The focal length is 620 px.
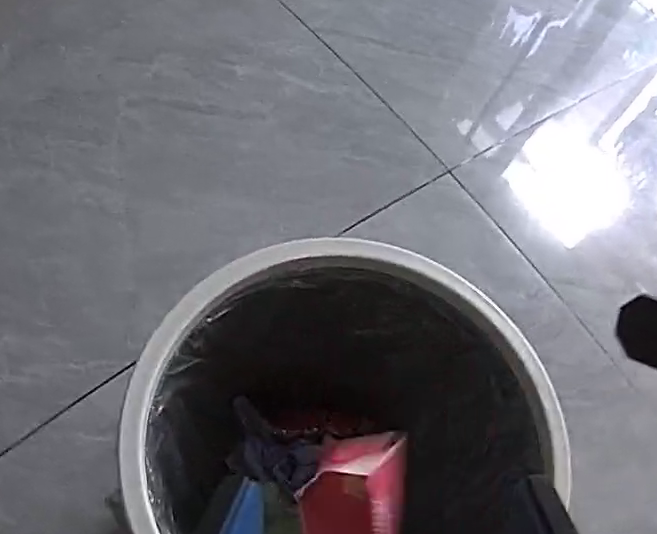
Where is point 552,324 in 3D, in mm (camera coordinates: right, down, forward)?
(264, 65, 690)

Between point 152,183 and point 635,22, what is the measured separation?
1.047 metres

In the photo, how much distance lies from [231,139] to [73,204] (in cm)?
20.0

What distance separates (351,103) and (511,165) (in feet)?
0.754

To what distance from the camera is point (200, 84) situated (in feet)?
2.441

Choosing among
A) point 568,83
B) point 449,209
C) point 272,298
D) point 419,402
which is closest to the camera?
point 272,298

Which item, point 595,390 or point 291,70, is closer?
point 595,390

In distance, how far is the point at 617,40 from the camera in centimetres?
105.5

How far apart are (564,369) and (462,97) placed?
16.15 inches

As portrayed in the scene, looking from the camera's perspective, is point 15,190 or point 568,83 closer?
point 15,190

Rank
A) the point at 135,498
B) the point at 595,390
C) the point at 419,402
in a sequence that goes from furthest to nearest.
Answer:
the point at 595,390
the point at 419,402
the point at 135,498

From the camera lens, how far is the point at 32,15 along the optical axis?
2.459 ft

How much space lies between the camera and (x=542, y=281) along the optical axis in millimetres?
718

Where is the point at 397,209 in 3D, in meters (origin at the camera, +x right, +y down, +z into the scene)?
(0.080, -0.068, 0.716)

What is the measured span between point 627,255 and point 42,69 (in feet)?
2.694

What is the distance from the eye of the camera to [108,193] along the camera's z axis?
0.644 meters

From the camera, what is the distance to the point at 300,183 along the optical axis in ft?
2.309

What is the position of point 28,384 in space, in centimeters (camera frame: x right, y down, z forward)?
(-28.8, 10.4, 52.8)

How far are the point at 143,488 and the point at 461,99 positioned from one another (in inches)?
28.31

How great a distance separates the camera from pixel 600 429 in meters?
0.636

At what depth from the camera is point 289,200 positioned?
0.688 metres

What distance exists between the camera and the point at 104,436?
522 millimetres

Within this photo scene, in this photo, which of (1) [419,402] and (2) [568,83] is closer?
(1) [419,402]
